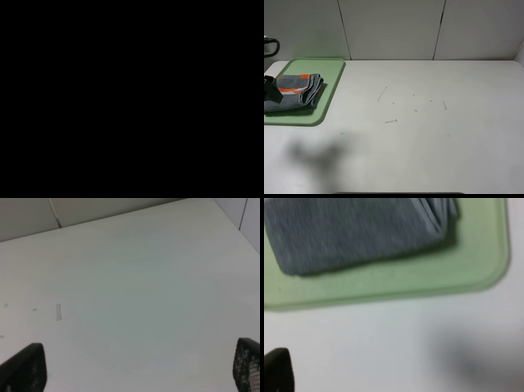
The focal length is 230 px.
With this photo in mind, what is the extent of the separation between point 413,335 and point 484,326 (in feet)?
0.245

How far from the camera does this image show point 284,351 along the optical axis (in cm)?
9.8

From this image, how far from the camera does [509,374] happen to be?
248 mm

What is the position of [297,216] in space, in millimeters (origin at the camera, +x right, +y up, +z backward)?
(-94, 77, -229)

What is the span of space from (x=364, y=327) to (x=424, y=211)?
13.8 centimetres

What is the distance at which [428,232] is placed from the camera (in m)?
0.212

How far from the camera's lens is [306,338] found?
0.896 ft

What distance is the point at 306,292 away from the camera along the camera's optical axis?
0.882 feet

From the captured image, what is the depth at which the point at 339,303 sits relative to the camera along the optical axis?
26.6 cm

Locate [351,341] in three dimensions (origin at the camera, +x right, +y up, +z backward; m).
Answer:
(-0.047, -0.052, -0.266)

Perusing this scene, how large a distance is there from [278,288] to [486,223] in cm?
23.9

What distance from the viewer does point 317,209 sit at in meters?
0.225

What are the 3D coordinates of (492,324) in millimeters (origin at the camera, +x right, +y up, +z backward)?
(102, -31, -247)

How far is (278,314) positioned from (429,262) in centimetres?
18.2

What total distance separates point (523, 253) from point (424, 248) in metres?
0.100

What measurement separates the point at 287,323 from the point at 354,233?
13.4cm

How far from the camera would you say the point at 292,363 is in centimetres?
27.8

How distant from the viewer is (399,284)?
0.816 feet
